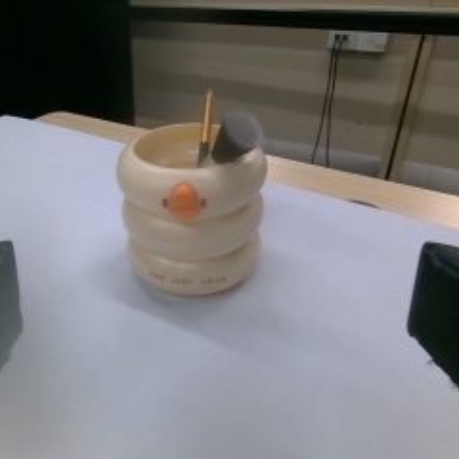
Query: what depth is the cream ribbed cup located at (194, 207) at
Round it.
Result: It's 0.25 metres away.
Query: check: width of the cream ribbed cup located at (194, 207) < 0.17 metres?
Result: Yes.
